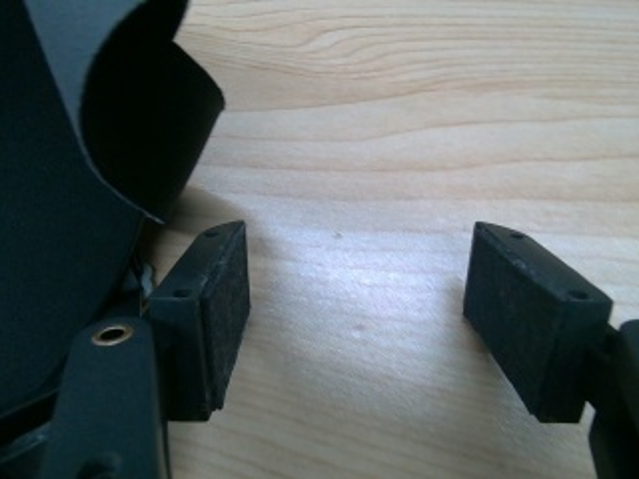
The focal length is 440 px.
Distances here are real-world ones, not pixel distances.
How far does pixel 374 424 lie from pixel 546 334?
0.160 feet

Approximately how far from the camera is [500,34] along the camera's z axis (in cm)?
15.6

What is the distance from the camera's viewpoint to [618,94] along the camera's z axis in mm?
139

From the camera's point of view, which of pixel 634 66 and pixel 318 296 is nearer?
pixel 318 296

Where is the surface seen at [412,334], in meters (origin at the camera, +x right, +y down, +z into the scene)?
(0.024, 0.024, 0.111)

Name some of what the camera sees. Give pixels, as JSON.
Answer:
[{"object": "brace", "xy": [8, 200]}]

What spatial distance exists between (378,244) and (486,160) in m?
0.044

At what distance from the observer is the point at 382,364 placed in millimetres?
108

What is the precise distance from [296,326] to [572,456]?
0.070 metres

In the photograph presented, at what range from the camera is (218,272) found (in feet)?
0.254

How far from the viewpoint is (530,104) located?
0.140 m

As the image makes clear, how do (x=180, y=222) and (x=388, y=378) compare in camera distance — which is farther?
(x=180, y=222)

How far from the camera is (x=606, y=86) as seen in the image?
0.141 meters

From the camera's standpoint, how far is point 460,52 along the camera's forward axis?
154mm

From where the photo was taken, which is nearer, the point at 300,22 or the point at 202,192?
the point at 202,192

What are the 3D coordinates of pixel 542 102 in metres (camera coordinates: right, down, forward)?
(0.073, -0.045, 0.140)

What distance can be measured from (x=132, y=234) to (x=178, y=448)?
0.058m

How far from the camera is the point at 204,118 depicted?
0.320ft
